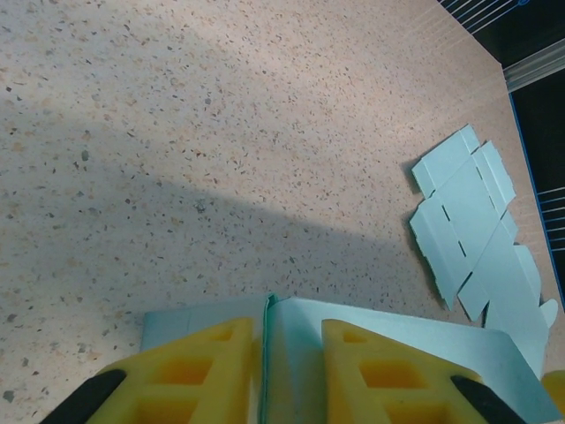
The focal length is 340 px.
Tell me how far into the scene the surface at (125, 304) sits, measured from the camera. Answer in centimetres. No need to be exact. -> about 16 centimetres
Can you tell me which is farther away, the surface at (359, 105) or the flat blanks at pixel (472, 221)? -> the flat blanks at pixel (472, 221)
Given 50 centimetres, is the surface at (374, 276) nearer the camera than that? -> yes
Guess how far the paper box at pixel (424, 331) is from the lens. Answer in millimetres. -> about 128 millimetres
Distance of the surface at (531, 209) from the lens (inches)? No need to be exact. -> about 23 inches
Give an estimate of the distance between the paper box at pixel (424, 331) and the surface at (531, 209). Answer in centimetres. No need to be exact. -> about 60 centimetres
